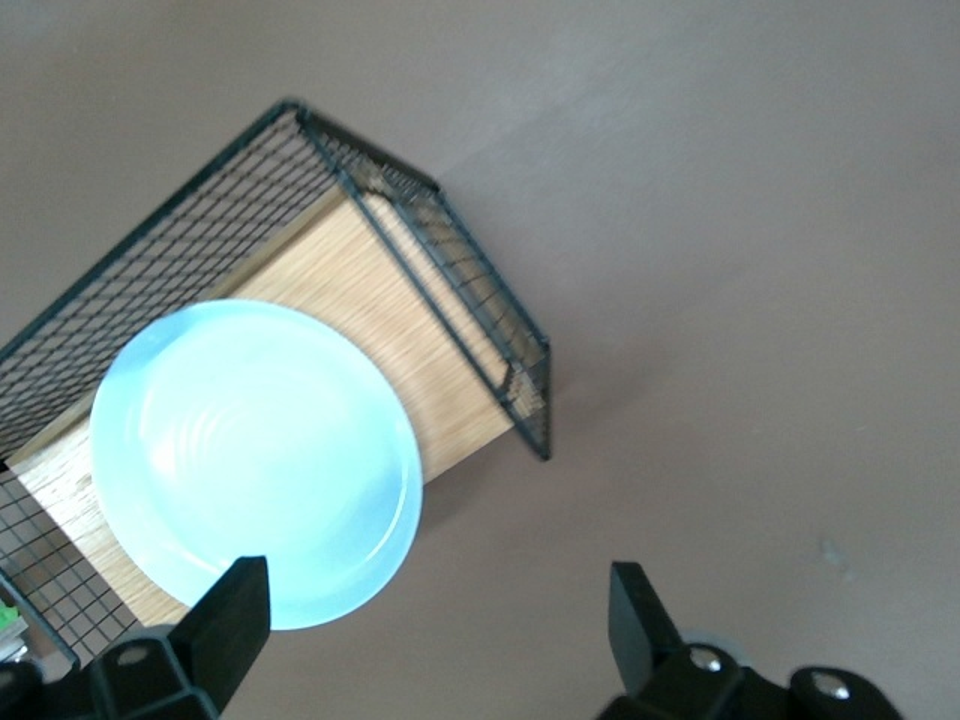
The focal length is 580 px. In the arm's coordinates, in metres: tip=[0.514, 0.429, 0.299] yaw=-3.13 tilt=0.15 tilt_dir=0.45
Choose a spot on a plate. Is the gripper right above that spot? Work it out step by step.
Plate: at (251, 435)
Going straight down, the gripper lands at: (499, 425)
Gap right in the picture ≈ -0.138 m
Gap up in the picture ≈ -0.008 m
Picture right, in the arm's axes = (cos(yaw), sin(yaw)) = (cos(-3.13), sin(-3.13)) = (-1.000, -0.012)
Picture up, in the arm's axes = (-sin(yaw), cos(yaw)) = (0.012, -1.000)
Move = gap right × picture right + gap up × picture up = -0.138 × (-1.000, -0.012) + (-0.008) × (0.012, -1.000) = (0.138, 0.010) m
Goal = tip + move = (0.514, 0.429) + (0.138, 0.010) = (0.652, 0.439) m
Distance to move = √(0.138² + 0.010²) = 0.138 m
Lined up (within 0.02 m)? 0.138 ≥ 0.02, so no
